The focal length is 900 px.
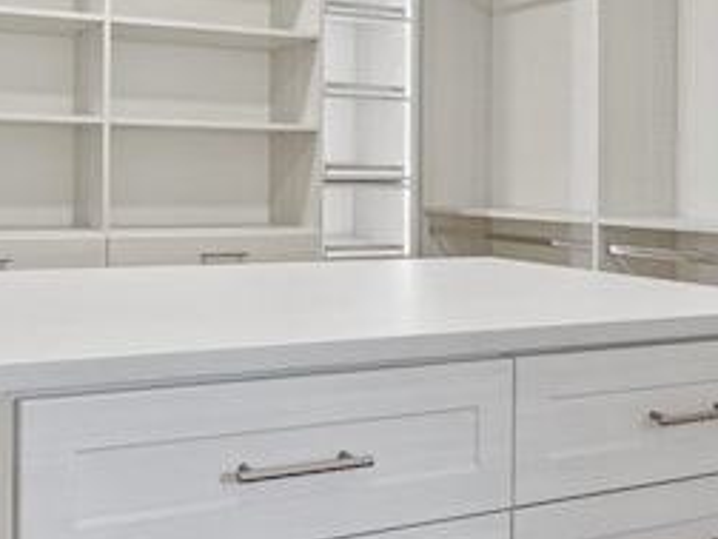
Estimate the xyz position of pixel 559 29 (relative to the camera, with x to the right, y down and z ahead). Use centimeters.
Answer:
(75, -93, 359)

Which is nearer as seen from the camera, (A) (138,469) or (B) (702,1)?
(A) (138,469)

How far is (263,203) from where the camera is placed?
3.45 meters

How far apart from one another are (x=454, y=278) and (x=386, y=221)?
1801mm

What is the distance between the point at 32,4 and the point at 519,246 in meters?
2.17

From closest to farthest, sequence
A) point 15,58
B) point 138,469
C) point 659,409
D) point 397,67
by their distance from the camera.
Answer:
point 138,469 → point 659,409 → point 15,58 → point 397,67

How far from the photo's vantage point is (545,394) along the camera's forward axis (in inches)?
49.3

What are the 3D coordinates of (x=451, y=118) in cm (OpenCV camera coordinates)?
(37, -64, 386)

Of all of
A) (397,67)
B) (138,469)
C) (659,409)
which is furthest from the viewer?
(397,67)

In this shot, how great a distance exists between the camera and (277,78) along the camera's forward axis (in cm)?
340

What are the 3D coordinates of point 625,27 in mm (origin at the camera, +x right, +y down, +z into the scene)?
(839, -798, 3077)

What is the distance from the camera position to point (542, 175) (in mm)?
3678

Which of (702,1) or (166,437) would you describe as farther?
(702,1)

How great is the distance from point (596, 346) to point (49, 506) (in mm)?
750

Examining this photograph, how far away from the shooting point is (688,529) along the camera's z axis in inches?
55.6

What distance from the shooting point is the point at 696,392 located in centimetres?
140

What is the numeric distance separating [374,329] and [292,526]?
25cm

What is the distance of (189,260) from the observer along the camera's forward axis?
288 cm

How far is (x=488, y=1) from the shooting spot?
3.89 meters

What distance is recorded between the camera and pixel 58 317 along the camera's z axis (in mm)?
1151

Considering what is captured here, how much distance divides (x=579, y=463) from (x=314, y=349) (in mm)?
433

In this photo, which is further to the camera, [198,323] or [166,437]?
[198,323]

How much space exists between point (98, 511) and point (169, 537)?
0.09 m
